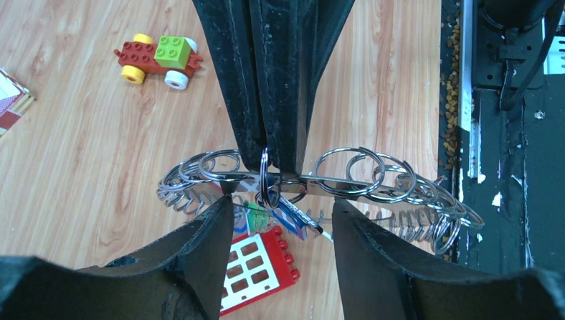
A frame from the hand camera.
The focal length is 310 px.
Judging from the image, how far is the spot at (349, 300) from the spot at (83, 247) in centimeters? 37.6
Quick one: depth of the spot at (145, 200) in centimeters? 37.3
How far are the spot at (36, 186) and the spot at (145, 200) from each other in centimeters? 15.7
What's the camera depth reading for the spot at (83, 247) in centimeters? 36.8
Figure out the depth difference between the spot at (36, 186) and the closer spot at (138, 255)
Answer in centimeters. 32.1
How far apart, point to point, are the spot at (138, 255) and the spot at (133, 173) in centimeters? 34.0
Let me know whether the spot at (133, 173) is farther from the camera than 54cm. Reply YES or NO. NO.
